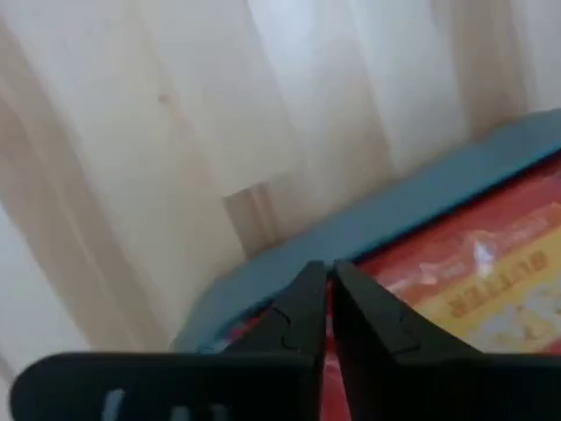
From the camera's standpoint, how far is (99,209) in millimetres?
167

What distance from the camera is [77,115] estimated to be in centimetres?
15.8

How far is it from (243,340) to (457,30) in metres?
0.182

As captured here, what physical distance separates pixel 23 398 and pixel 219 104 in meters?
0.147

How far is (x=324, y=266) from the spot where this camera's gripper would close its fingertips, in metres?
0.011

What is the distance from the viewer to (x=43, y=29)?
0.493 ft

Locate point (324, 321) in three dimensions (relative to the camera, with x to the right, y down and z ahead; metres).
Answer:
(0.008, 0.021, 0.070)

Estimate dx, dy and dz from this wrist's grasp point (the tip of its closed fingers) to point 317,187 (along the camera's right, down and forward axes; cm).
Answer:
(0.5, -3.0, 7.3)

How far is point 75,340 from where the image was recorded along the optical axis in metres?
0.175

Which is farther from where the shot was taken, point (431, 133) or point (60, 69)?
point (431, 133)

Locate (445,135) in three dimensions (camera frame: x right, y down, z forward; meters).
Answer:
(0.083, -0.038, 0.187)

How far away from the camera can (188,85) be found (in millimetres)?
164

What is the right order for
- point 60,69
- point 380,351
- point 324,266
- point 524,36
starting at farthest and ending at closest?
point 524,36 > point 60,69 > point 324,266 > point 380,351

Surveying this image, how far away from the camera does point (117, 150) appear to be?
163 mm

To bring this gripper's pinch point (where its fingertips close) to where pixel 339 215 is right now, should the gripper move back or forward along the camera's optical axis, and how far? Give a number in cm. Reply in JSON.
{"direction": "forward", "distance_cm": 6.8}

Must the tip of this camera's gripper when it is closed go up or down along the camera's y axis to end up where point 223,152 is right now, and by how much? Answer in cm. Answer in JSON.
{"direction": "up", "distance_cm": 4.5}

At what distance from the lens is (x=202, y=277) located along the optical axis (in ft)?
0.592

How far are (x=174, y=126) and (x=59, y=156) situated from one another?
0.049 m

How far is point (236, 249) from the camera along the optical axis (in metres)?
0.181

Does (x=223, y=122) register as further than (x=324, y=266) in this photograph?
Yes

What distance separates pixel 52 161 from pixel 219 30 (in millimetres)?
89

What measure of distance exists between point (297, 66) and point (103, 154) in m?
0.093

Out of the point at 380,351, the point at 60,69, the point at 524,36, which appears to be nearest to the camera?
the point at 380,351

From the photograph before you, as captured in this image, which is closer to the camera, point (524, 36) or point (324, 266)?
point (324, 266)

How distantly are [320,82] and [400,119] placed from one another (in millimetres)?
43

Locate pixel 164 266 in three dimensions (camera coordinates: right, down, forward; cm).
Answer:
(-5.4, 2.6, 17.6)

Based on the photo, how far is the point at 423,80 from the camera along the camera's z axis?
0.180 metres
